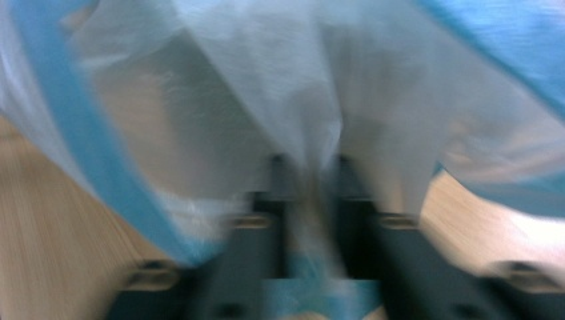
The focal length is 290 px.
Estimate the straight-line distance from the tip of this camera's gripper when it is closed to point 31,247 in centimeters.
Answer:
25.8

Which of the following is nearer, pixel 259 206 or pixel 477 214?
pixel 259 206

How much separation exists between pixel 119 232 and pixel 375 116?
24.2 centimetres

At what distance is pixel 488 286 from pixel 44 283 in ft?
0.914

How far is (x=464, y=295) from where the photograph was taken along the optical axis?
0.048 meters

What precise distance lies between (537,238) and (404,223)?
0.315 m

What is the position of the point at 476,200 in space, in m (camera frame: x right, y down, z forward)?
(0.216, 0.044, 0.317)

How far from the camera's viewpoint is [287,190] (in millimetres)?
79

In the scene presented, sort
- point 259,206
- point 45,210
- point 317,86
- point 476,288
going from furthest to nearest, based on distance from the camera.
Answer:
1. point 45,210
2. point 317,86
3. point 259,206
4. point 476,288

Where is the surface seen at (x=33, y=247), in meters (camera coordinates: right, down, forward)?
(-0.205, 0.072, 0.238)

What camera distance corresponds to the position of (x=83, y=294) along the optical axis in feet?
0.693

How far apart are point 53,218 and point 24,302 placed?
7.9 centimetres

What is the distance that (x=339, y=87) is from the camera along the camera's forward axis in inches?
4.33

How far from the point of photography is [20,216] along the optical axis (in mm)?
260

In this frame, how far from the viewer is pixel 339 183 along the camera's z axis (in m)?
0.079

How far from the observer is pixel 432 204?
30.8 centimetres

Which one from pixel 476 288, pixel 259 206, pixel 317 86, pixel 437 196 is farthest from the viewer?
pixel 437 196

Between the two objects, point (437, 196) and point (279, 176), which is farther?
point (437, 196)

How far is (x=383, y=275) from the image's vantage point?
6.3cm

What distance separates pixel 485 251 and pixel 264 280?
0.958 feet

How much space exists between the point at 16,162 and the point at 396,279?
406 millimetres

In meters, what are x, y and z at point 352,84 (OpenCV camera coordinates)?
(0.027, -0.029, 0.110)

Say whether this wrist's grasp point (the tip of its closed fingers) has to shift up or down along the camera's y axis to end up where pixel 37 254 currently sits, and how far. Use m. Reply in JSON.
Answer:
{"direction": "down", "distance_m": 0.068}

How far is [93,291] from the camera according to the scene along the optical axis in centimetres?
21.3

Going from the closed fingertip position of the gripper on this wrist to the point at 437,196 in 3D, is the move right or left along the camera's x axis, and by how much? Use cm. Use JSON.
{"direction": "right", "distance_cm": 16.4}

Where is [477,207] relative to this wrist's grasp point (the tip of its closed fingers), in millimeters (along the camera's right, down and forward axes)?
(202, 42, 196)

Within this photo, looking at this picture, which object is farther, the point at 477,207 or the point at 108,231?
the point at 477,207
